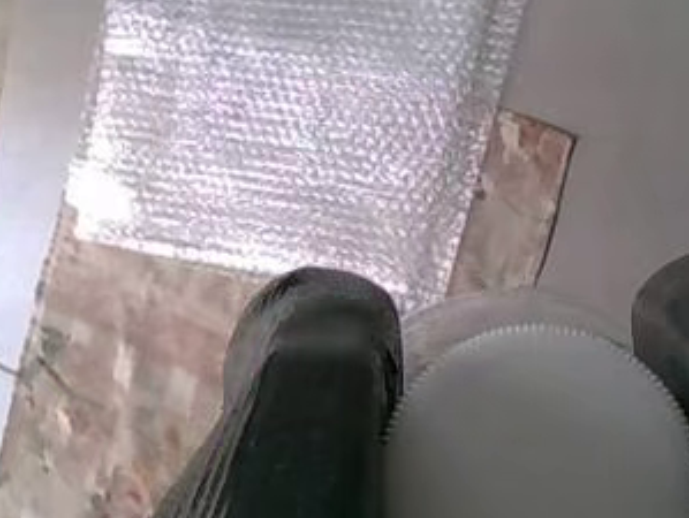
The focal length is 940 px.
The camera depth at the white ribbed cap @ 540,503 is 73 mm.
Between the point at 65,196 and the point at 669,212, the greater distance from the camera belongs to the point at 65,196.
The range from the camera to the point at 602,28 is 600 mm.
The depth of the point at 425,201 exceeds that of the point at 178,496 by 579 mm.
